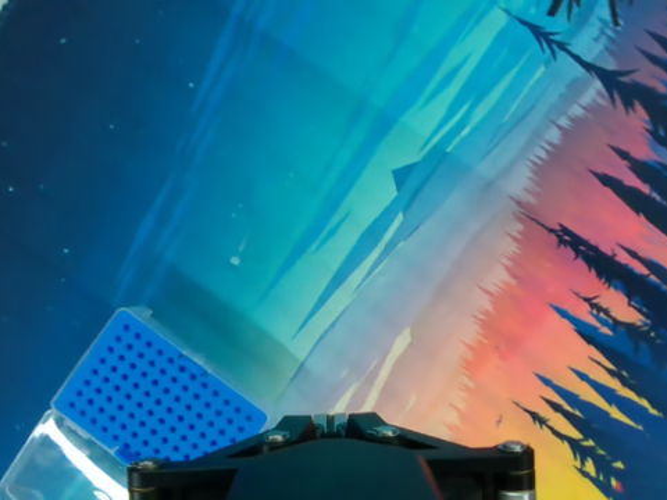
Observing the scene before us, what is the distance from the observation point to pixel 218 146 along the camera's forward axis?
1.456 ft

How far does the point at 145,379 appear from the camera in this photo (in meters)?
0.414

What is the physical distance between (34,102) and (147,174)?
0.319 ft

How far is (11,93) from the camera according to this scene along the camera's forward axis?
1.489ft

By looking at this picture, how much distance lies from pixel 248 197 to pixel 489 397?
219 millimetres

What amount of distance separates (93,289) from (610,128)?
0.376m

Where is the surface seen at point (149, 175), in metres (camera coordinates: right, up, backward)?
(-0.130, 0.053, -0.447)

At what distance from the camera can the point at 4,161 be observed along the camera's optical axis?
45.4 centimetres

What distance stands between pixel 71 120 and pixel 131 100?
0.149ft

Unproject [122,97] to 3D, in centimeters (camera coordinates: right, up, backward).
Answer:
(-14.9, 10.8, -44.8)

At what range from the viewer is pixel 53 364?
1.480 ft

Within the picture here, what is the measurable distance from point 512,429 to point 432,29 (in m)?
0.281

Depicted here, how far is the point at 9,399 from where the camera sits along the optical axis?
45.3 cm

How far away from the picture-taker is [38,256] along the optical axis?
0.452 meters

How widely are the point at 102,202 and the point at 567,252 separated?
1.073ft

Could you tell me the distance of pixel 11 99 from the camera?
45.4cm

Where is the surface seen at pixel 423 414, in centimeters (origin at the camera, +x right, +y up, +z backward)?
(6.2, -11.5, -43.6)

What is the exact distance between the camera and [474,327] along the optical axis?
1.422 ft
